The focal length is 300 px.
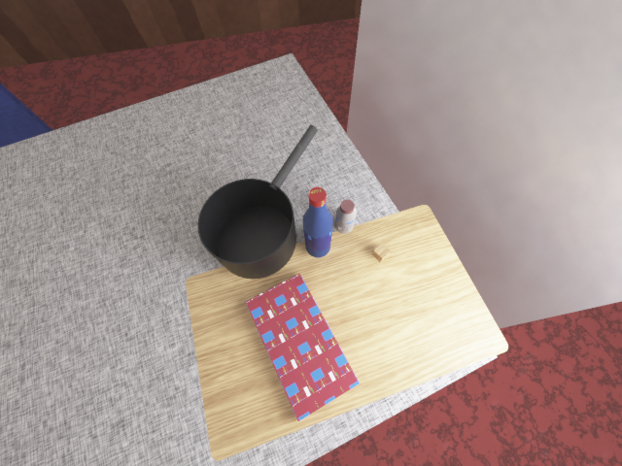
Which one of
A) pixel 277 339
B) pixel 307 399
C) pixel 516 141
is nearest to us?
pixel 307 399

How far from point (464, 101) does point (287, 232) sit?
0.558 meters

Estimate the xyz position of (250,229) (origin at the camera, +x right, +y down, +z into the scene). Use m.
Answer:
(-0.149, -0.008, 0.729)

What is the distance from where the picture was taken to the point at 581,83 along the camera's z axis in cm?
50.7

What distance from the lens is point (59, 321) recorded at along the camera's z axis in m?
0.651

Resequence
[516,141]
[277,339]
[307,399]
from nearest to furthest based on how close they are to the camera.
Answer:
[307,399] → [277,339] → [516,141]

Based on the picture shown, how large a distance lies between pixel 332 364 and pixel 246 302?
8.64 inches

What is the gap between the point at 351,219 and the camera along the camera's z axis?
2.164 ft

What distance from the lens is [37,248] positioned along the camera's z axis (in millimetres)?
728

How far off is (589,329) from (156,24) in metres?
3.307

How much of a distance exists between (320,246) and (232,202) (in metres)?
0.243

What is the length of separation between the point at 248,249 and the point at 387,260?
12.93 inches

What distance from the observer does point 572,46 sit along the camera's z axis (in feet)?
1.635

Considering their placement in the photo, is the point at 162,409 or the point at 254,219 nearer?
the point at 162,409

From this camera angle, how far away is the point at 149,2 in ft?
6.890

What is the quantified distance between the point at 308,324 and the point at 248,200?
32.9 centimetres

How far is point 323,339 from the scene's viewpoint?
1.977 ft

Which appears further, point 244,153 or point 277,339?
point 244,153

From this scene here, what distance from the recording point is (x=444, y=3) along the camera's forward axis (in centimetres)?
69.2

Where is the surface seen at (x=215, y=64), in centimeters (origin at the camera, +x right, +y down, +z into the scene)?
(-72.9, -128.4, 225.7)

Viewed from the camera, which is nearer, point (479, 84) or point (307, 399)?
point (307, 399)

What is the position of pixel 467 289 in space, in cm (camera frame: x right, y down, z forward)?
(34.8, 12.6, 65.7)

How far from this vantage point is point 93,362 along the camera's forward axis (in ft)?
2.017
